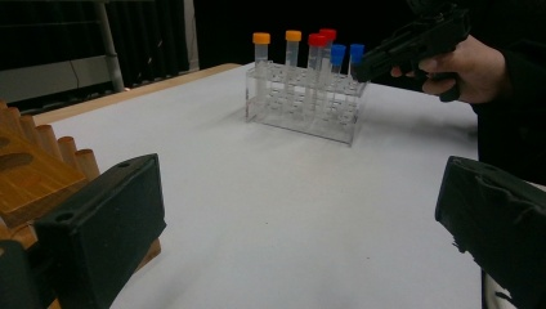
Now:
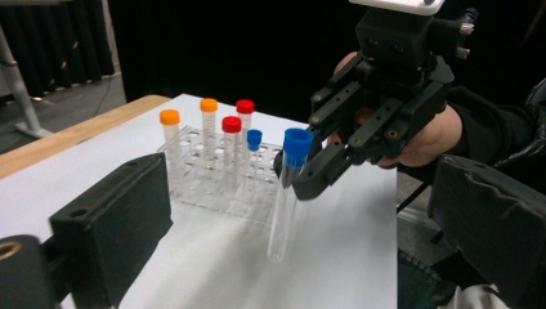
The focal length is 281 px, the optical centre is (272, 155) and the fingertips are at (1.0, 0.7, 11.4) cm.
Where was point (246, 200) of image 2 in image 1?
[326, 117]
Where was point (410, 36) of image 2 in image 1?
out of view
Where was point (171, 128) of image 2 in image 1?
[262, 47]
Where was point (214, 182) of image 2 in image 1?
[296, 101]
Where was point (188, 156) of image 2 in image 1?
[273, 78]
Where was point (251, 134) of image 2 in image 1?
[336, 47]
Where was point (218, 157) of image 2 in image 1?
[301, 75]
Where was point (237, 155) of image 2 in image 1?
[320, 68]
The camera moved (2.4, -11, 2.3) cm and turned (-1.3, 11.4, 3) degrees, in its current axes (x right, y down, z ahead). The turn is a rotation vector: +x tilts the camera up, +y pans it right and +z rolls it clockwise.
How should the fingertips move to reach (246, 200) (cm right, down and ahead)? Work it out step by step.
Match in image 1: (326, 117)
Lens distortion: small
With the camera's turn undone = (326, 117) rotated by (1.3, -11.4, -3) degrees = (267, 110)
Parallax in y = 110 - 200 = -90 px
Pixels from centre = 110 - 155 = -45 px
Depth = (focal length · move down - pixels from centre · move ahead) / parallax = (281 · (-11) - (-45) · 2.3) / (-90) = (-3091 - (-103.5)) / (-90) = -2987.5 / (-90) = 33.2 cm
Right of the camera = (x - centre x) · depth / focal length = (246 - 272) · 33.2 / 281 = -3.1 cm
Down from the camera = (y - centre y) · depth / focal length = (200 - 155) · 33.2 / 281 = 5.3 cm
Offset = (right, down, depth) - fingertips = (-3.1, 5.3, 33.2) - (1.0, 0.7, 11.4) = (-4.1, 4.6, 21.8) cm
Between the fingers? no
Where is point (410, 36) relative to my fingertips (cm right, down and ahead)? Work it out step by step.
Match in image 1: out of view, so can't triangulate
Estimated depth ≈ 16.4 cm
Right of the camera = (x - centre x) · depth / focal length = (410 - 272) · 16.4 / 281 = 8.1 cm
Down from the camera = (y - centre y) · depth / focal length = (36 - 155) · 16.4 / 281 = -6.9 cm
Offset = (right, down, depth) - fingertips = (8.1, -6.9, 16.4) - (1.0, 0.7, 11.4) = (7.1, -7.6, 5.0) cm
Between the fingers? no
